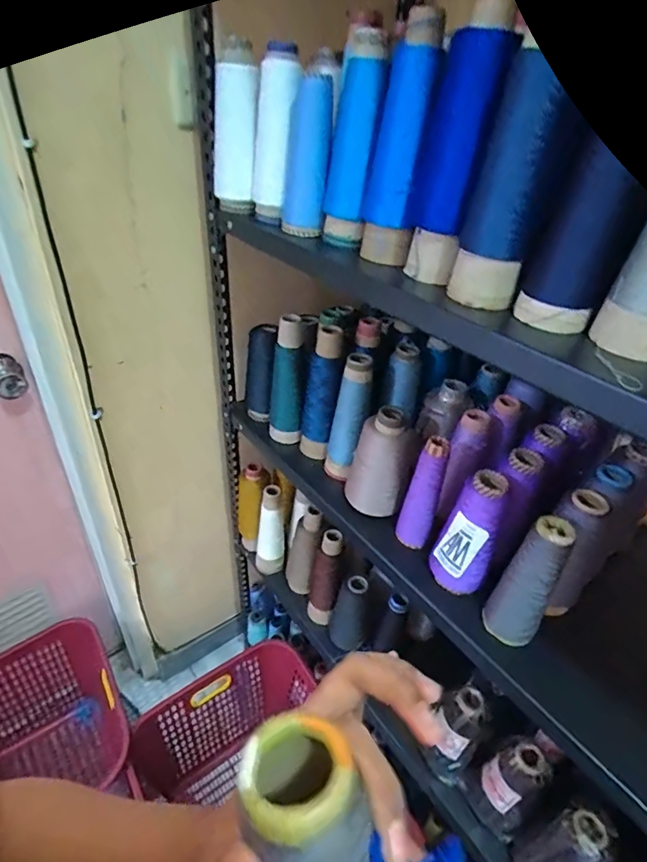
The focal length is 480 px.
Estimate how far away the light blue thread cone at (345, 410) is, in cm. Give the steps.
Endpoints: (365, 354), (337, 481)
True size ≈ 20.2 cm
Size in pixels = √((365 - 337)² + (481 - 354)²) = 130 px
Distance from the camera = focal length · true size / size in pixels = 480 · 20.2 / 130 = 74.6 cm
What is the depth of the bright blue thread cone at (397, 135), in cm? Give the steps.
Endpoints: (425, 6), (379, 265)
True size ≈ 28.4 cm
Size in pixels = √((425 - 379)² + (265 - 6)²) = 263 px
Distance from the camera = focal length · true size / size in pixels = 480 · 28.4 / 263 = 51.8 cm
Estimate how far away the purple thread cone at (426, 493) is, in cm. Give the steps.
Endpoints: (443, 438), (406, 547)
True size ≈ 15.9 cm
Size in pixels = √((443 - 406)² + (547 - 438)²) = 115 px
Distance from the camera = focal length · true size / size in pixels = 480 · 15.9 / 115 = 66.4 cm
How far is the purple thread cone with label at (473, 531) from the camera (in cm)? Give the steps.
Endpoints: (503, 475), (445, 590)
True size ≈ 16.2 cm
Size in pixels = √((503 - 445)² + (590 - 475)²) = 129 px
Distance from the camera = focal length · true size / size in pixels = 480 · 16.2 / 129 = 60.3 cm
